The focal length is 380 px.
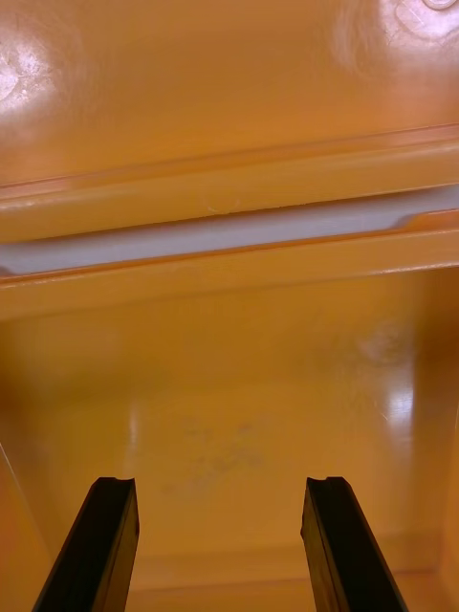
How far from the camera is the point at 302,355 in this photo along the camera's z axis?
22.6cm

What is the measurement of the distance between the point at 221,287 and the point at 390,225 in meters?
0.112

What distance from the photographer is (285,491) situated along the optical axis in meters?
0.265

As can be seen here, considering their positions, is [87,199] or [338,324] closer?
[87,199]

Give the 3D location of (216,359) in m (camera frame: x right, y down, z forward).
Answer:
(-0.003, 0.032, 0.227)

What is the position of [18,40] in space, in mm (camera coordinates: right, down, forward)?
(-91, -119, 168)

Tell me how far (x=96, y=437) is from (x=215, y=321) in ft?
0.376

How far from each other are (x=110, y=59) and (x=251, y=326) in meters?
0.150

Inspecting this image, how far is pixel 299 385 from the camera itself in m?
0.234

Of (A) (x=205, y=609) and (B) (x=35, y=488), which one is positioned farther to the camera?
(A) (x=205, y=609)

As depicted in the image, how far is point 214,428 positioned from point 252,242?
12.4 cm

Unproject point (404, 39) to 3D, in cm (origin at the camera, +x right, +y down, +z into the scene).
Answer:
(8.2, -12.0, 16.8)

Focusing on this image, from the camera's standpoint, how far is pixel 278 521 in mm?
275

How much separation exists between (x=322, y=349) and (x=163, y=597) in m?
0.246

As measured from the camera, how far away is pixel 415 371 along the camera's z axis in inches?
9.06

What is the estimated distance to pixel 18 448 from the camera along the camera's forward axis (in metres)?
0.251

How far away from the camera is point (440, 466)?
0.846ft

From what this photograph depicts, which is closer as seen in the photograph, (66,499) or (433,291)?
(433,291)

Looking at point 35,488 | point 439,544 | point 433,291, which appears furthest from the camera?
point 439,544

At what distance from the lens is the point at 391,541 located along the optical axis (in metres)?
0.284

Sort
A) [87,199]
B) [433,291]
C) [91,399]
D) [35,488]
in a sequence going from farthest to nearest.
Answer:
[35,488] → [91,399] → [433,291] → [87,199]

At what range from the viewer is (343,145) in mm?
184

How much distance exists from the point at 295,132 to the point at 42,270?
0.153 metres
